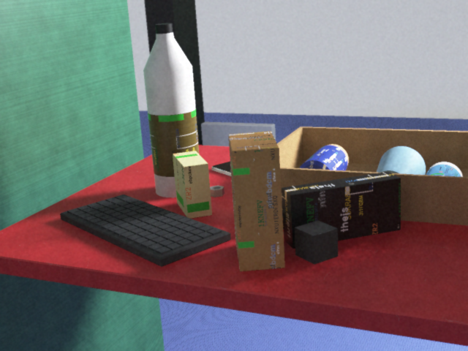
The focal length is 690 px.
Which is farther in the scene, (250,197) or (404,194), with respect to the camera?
(404,194)

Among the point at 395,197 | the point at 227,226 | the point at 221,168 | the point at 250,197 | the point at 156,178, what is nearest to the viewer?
the point at 250,197

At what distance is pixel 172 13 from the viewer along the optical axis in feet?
12.095

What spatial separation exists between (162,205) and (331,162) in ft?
1.018

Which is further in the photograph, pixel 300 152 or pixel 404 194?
pixel 300 152

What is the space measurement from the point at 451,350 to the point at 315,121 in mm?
3597

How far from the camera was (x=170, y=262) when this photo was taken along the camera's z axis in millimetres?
982

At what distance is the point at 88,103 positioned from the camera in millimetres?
1519

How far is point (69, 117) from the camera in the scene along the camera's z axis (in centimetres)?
146.2

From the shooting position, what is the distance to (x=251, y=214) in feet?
3.018

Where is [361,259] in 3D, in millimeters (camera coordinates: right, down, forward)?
(176, 117, 954)

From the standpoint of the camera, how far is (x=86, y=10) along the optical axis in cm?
149.4

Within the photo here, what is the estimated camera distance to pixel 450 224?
3.475ft

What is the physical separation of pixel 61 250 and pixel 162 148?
28.7 centimetres

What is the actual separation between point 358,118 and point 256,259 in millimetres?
4876

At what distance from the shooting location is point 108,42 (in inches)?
61.98

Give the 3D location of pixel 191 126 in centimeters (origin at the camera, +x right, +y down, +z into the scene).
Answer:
(-7.8, -8.8, 125.5)
